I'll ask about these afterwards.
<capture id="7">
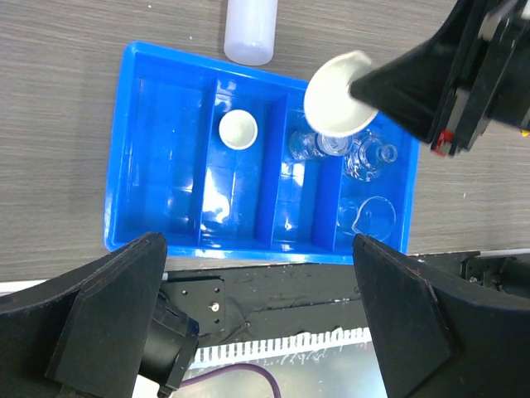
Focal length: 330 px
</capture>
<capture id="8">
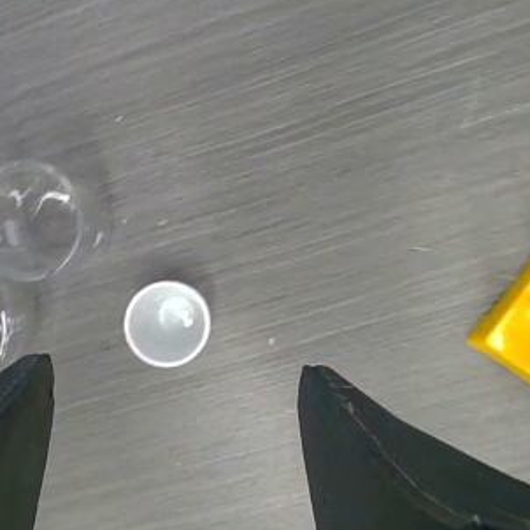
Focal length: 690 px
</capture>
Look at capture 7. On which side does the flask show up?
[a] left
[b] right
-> [b] right
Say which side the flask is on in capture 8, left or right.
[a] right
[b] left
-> [b] left
